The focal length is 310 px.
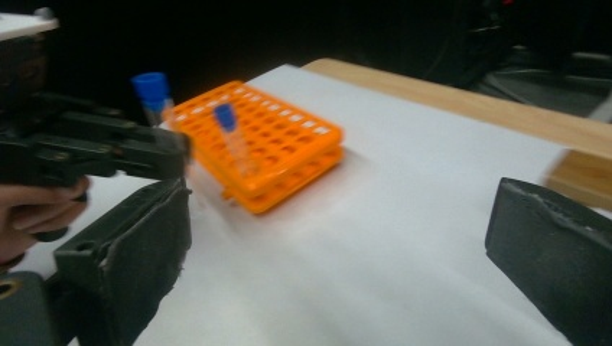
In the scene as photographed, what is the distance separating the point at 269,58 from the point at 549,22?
1.280 metres

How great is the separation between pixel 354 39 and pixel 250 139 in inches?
55.70

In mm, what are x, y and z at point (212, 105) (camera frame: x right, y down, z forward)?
(-126, -91, 427)

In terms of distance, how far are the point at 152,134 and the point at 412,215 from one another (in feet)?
0.725

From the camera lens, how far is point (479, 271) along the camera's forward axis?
0.229 m

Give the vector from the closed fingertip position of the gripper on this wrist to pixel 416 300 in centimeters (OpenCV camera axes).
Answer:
(7.0, 8.4, 10.9)

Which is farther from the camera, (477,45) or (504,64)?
(504,64)

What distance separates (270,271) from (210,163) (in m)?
0.137

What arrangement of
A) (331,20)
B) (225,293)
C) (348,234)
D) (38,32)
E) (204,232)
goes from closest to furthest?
(38,32)
(225,293)
(348,234)
(204,232)
(331,20)

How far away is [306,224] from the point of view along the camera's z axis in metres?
0.296

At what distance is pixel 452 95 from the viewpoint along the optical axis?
46.6 cm

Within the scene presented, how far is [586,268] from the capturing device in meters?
0.062

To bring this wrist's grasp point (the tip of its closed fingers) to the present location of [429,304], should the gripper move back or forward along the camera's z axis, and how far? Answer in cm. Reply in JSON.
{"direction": "forward", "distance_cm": 10.5}

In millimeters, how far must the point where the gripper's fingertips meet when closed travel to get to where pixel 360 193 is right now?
207

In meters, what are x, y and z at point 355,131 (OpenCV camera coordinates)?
(0.064, -0.052, 0.402)

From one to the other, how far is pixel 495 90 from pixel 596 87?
1.343 ft

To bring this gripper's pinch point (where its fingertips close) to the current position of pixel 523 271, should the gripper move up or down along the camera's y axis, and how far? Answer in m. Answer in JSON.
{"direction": "down", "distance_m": 0.018}

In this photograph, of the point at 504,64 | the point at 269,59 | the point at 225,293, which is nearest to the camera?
the point at 225,293

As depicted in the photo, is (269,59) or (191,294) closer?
(191,294)

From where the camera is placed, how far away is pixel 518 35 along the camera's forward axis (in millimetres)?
1725

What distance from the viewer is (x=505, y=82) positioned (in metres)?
1.630

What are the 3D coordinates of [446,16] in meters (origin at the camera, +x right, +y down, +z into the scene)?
(0.599, -0.663, 1.321)

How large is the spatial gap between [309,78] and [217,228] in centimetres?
34.6

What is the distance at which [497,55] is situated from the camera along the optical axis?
171.3cm

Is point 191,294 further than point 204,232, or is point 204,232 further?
point 204,232

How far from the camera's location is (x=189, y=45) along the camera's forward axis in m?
0.998

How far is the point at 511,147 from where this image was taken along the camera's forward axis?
0.325 meters
